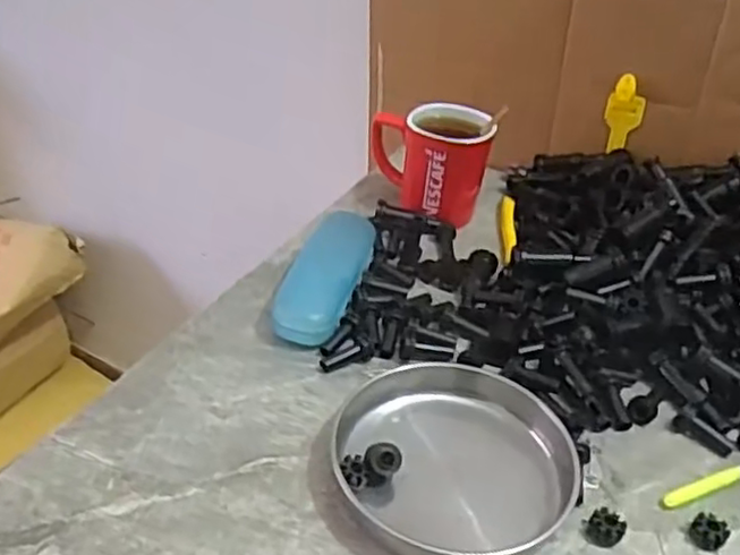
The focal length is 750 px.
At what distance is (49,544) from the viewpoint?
39.4 centimetres

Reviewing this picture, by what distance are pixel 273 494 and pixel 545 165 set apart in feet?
1.495

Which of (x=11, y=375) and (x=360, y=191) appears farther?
(x=11, y=375)

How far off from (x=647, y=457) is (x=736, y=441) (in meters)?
0.063

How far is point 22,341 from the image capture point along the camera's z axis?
117.7 cm

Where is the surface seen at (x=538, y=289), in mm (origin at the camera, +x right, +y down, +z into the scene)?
(131, 9, 594)

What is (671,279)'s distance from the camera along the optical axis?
1.898 ft

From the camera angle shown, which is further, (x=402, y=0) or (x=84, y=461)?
(x=402, y=0)

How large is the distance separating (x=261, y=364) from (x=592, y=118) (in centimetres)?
41.2

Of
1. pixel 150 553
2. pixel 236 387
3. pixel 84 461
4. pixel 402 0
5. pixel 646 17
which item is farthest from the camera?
pixel 402 0

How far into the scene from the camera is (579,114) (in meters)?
0.736

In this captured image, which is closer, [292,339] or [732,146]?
[292,339]

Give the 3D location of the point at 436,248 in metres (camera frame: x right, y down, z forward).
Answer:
(0.058, -0.025, 0.659)

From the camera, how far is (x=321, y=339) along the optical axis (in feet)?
1.765

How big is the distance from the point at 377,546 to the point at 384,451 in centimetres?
5.4

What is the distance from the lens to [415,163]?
681mm

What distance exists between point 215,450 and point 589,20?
504mm

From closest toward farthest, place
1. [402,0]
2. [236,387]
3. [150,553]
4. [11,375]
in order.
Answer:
[150,553]
[236,387]
[402,0]
[11,375]

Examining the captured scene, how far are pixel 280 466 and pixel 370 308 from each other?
0.503 ft

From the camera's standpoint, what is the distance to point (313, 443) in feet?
1.536

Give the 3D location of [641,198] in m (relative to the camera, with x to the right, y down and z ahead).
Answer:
(0.225, -0.065, 0.636)

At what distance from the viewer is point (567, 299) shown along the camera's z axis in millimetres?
573

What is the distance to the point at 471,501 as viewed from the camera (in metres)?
0.458
